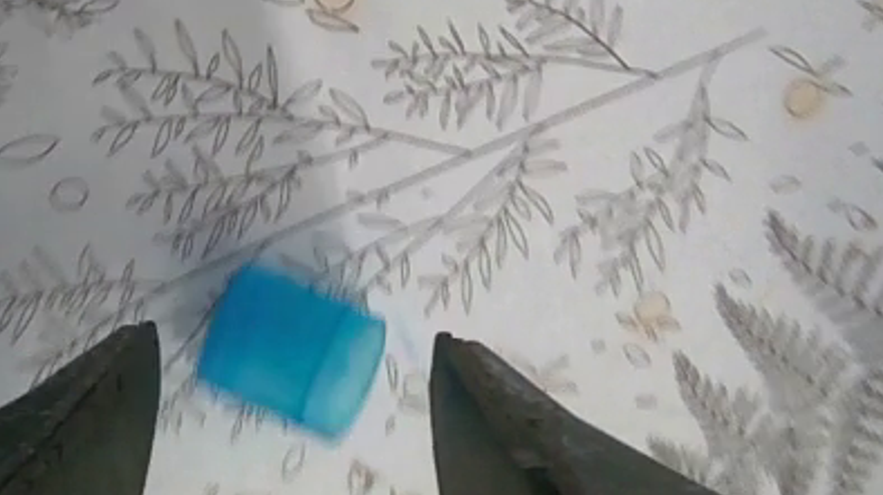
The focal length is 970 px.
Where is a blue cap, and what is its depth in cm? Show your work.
Location: (292, 343)
Edges: (214, 317), (371, 382)
Apparent size = √((371 - 214)² + (382 - 317)²) = 170 px
Real size ≈ 3.3 cm
Depth = focal length · real size / apparent size = 970 · 3.3 / 170 = 18.8 cm
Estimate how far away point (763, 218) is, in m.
0.214
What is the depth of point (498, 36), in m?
0.191
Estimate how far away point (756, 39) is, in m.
0.203
